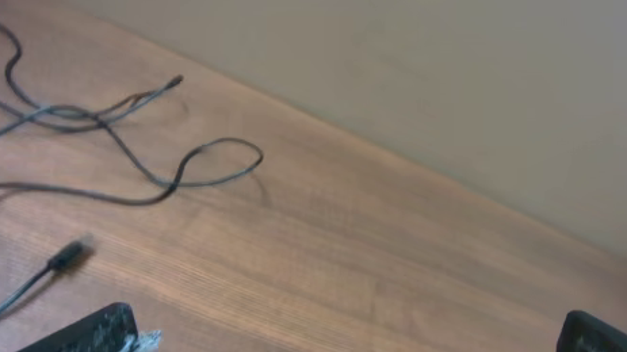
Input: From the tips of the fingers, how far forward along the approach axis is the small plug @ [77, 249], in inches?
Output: Looks like 6.3 inches.
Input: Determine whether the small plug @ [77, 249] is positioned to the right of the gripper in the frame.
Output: No
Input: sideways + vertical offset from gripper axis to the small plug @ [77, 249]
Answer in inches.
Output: Move 7.0 inches left and 3.7 inches down.
